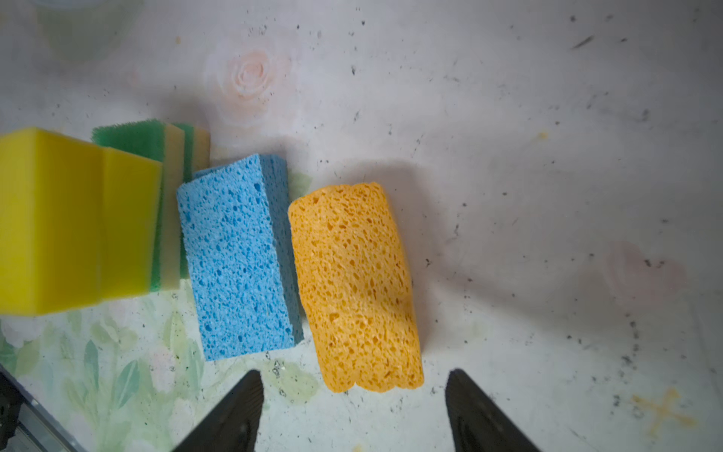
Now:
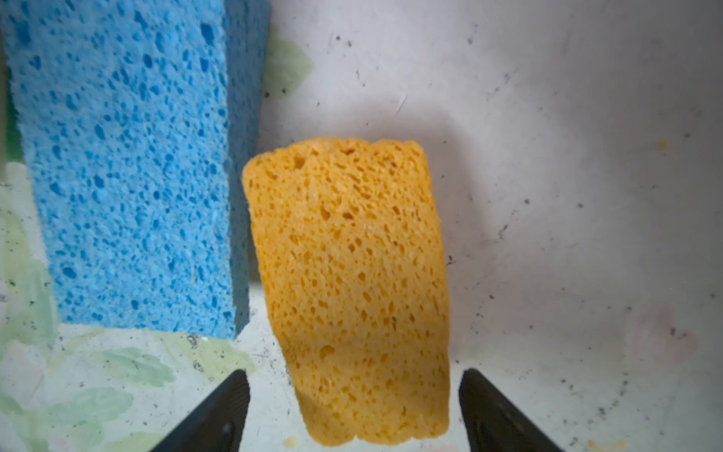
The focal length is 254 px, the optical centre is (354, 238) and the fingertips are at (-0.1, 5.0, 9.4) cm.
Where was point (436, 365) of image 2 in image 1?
[406, 326]
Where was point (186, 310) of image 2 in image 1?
[266, 334]
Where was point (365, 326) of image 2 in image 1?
[356, 297]
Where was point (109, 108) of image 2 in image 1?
[221, 235]
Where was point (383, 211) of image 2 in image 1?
[361, 222]
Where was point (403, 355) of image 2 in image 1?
[383, 317]
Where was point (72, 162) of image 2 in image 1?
[207, 266]
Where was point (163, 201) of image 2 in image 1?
[248, 272]
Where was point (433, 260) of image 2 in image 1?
[395, 250]
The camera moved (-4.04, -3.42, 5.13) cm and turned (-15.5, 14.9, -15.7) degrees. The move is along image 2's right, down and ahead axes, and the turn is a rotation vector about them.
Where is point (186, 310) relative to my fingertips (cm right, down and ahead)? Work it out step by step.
Match in image 1: (266, 334)
Lens distortion: small
Corrected for the turn = (266, 334) rotated by (15.5, -14.9, 15.7) degrees = (174, 231)
Parallax in y = 231 − 310 = -79 px
Pixels from centre = 231 − 238 = -7 px
Depth = (focal length × move down − pixels from centre × move ahead) ÷ parallax = (254 × (-3.42) − (-7) × 5.13) ÷ (-79) = (-868.68 − (-35.91)) ÷ (-79) = -832.77 ÷ (-79) = 10.5 cm
Right of the camera ≈ -7.0 cm
Down from the camera ≈ 2.8 cm
Offset = (right, down, depth) − fingertips = (-7.0, 2.8, 10.5) − (-0.1, 5.0, 9.4) = (-6.9, -2.2, 1.1) cm
Would the fingertips close on that exact spot? no
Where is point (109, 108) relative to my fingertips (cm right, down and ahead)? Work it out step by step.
Match in image 1: (221, 235)
Lens distortion: small
Corrected for the turn = (221, 235) rotated by (15.5, -14.9, 15.7) degrees = (126, 99)
Parallax in x = 126 − 109 = 17 px
Pixels from centre = 126 − 354 = -228 px
Depth = (focal length × move right − pixels from centre × move ahead) ÷ parallax = (254 × (-4.04) − (-228) × 5.13) ÷ 17 = (-1026.16 − (-1169.64)) ÷ 17 = 143.48 ÷ 17 = 8.4 cm
Right of the camera ≈ -8.1 cm
Down from the camera ≈ -4.1 cm
Offset = (right, down, depth) − fingertips = (-8.1, -4.1, 8.4) − (-0.1, 5.0, 9.4) = (-8.0, -9.1, -1.0) cm
Would the fingertips close on that exact spot? no
